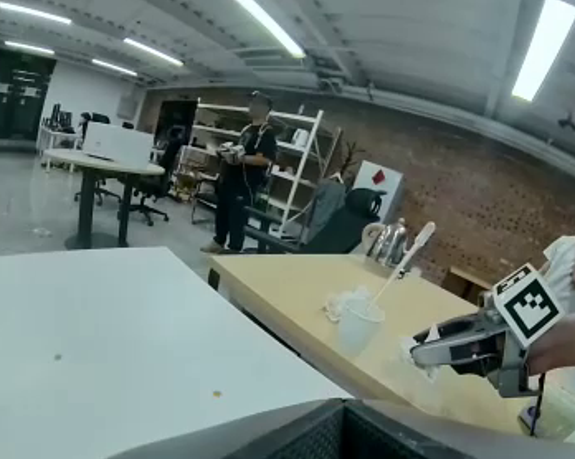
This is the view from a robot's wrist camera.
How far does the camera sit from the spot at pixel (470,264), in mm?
2601 millimetres

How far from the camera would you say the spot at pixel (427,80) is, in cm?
284.1 centimetres

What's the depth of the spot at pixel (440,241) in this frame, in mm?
2853 millimetres

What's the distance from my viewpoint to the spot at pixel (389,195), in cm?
281.0 centimetres

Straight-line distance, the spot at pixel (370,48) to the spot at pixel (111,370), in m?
3.738 metres

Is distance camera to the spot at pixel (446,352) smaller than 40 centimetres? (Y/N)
Y

